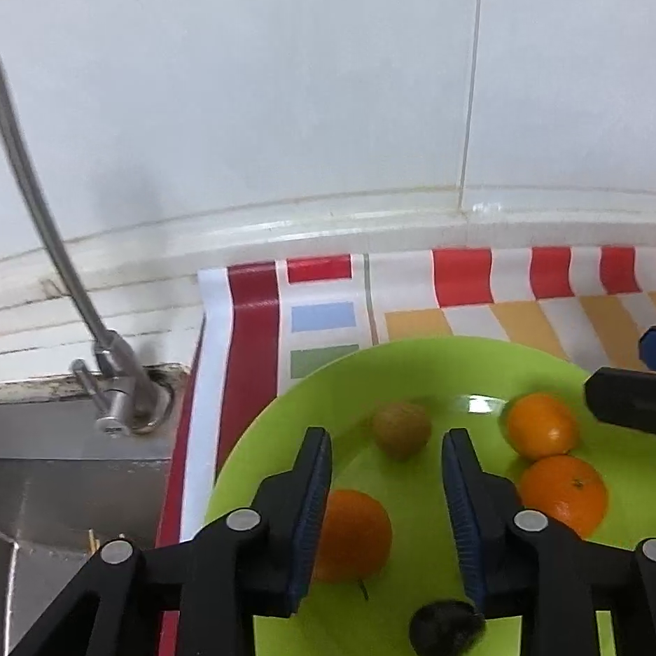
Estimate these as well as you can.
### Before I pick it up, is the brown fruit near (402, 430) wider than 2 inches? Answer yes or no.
no

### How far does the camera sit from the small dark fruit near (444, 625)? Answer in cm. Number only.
12.5

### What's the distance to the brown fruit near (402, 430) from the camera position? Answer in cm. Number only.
19.1

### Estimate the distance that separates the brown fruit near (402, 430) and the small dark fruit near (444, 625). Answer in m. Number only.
0.090

